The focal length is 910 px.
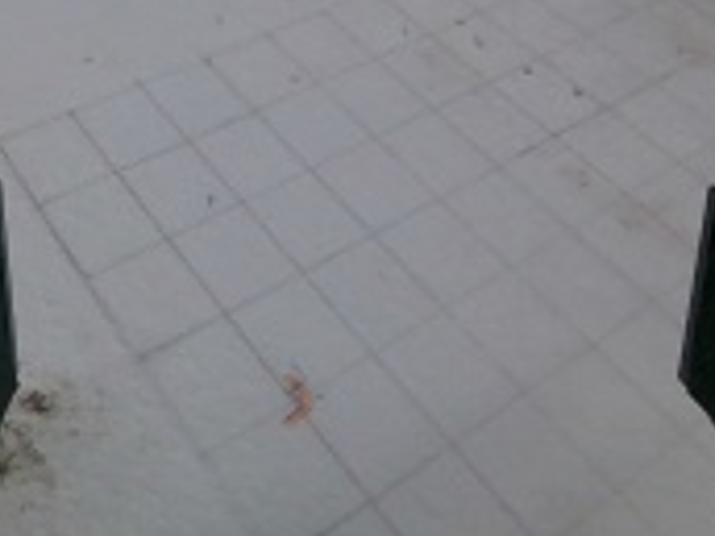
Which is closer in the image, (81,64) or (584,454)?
(584,454)

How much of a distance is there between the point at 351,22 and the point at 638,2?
89 mm

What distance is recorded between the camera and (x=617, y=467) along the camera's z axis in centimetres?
17.8

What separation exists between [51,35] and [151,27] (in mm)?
27

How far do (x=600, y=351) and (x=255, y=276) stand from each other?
73 mm

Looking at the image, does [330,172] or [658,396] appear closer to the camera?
[658,396]

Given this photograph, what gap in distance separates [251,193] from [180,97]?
0.121 feet

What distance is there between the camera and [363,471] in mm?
170

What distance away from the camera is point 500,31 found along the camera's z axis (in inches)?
10.14

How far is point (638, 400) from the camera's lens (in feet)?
0.615

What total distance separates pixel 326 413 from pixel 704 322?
0.084 meters

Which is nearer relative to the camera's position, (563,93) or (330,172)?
(330,172)

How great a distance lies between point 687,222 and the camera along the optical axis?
0.722ft

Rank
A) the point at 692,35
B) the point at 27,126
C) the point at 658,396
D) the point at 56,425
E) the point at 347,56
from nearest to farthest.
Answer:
1. the point at 56,425
2. the point at 658,396
3. the point at 27,126
4. the point at 347,56
5. the point at 692,35

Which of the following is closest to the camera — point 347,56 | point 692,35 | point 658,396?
point 658,396

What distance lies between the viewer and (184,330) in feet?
0.600

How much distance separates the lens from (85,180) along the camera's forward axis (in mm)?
204

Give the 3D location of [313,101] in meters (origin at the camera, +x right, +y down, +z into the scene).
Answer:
(-0.012, -0.043, 0.230)

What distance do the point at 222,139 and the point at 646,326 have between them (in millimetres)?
105

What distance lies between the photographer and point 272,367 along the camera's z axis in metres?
0.180

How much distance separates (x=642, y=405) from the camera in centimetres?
18.7

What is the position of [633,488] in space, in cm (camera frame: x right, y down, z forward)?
(5.0, 4.0, 17.6)

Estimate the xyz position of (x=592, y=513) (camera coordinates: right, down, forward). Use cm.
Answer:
(4.1, 4.4, 17.1)
